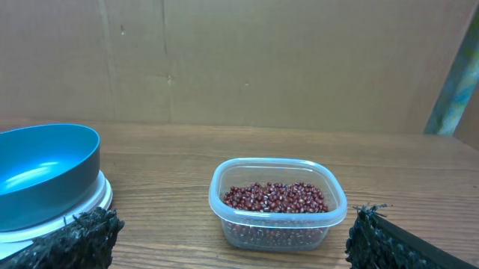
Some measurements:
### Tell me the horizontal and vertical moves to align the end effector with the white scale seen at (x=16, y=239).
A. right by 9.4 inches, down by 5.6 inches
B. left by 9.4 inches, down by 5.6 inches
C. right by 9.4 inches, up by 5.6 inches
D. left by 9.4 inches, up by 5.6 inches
B. left by 9.4 inches, down by 5.6 inches

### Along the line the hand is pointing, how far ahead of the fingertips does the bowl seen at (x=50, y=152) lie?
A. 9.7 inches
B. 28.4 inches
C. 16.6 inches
A. 9.7 inches

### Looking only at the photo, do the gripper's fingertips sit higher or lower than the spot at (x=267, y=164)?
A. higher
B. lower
B. lower

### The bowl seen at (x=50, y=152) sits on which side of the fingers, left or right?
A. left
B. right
A. left

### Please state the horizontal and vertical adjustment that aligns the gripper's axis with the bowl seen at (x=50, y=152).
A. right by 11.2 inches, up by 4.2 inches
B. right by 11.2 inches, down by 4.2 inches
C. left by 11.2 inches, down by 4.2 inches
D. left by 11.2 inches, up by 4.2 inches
C. left by 11.2 inches, down by 4.2 inches

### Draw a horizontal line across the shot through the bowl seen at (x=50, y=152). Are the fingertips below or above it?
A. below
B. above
A. below

